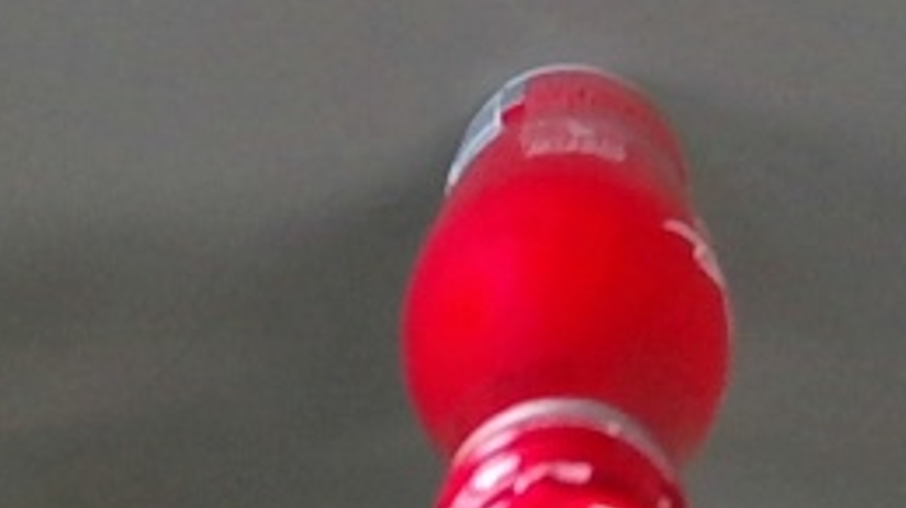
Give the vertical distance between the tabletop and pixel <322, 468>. It's 0.0 inches up.
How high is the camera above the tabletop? The camera is at 12.1 inches.
